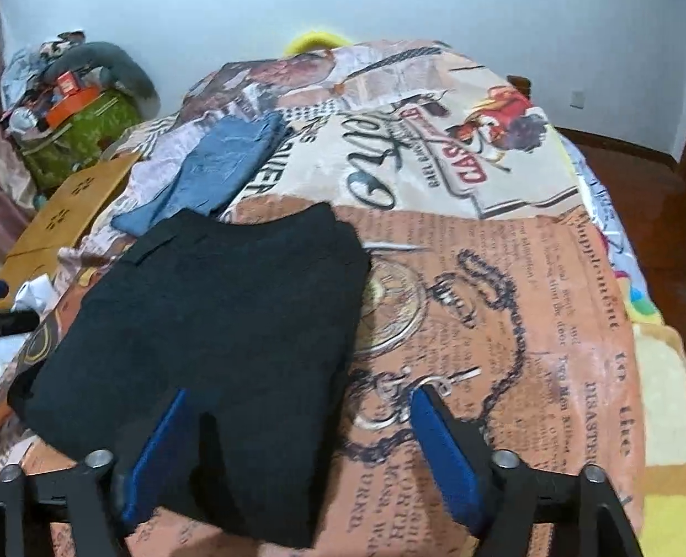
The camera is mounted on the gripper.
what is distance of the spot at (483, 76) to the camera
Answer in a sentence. The z-distance from the camera to the spot at (483, 76) is 501 mm.
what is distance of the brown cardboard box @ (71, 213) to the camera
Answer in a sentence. The z-distance from the camera to the brown cardboard box @ (71, 213) is 612 mm.
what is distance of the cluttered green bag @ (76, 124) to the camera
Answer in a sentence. The z-distance from the camera to the cluttered green bag @ (76, 124) is 1056 mm.
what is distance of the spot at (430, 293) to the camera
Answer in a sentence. The z-distance from the camera to the spot at (430, 293) is 269 mm.
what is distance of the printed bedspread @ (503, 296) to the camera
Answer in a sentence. The z-distance from the camera to the printed bedspread @ (503, 296) is 286 mm.
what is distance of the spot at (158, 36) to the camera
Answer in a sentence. The z-distance from the camera to the spot at (158, 36) is 1150 mm.
